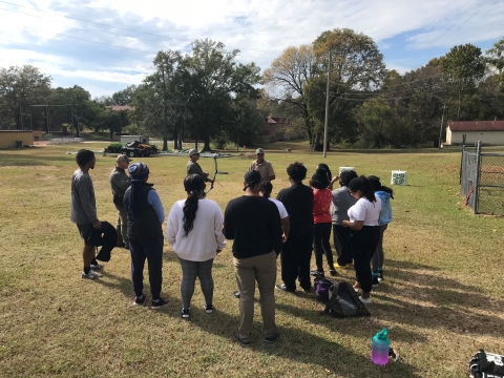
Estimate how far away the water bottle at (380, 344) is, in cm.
328.5
